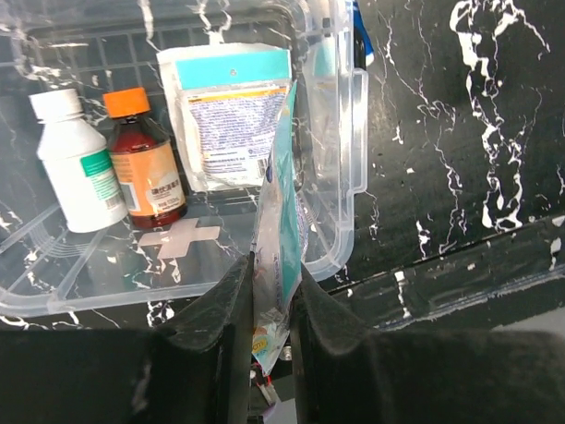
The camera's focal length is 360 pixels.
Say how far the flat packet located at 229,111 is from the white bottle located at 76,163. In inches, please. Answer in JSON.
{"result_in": 4.4}
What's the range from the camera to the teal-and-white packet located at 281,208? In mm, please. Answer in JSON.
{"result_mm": 143}
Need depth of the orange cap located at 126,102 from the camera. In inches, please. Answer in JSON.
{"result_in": 9.5}
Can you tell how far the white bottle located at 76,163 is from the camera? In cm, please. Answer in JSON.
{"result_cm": 24.6}
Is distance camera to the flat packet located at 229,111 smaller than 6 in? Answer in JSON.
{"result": false}
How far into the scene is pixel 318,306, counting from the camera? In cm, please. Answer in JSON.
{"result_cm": 9.0}
